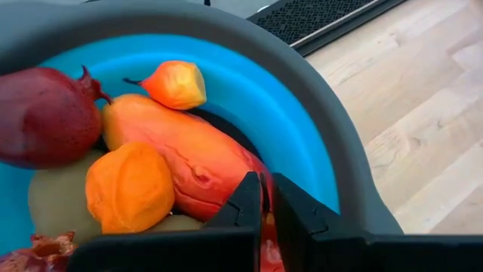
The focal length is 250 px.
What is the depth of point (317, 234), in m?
0.057
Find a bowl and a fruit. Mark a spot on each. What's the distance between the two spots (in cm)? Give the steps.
Bowl: at (116, 36), depth ≈ 13.1 cm
Fruit: at (173, 86), depth ≈ 13.1 cm
Gap in the image plane ≈ 4.1 cm
Depth gap = 13.1 - 13.1 = 0.0 cm
Distance = sqrt(gap in the image plane^2 + depth gap^2) = sqrt(4.1^2 + 0.0^2) = 4.1 cm
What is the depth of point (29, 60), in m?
0.116
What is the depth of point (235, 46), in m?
0.133
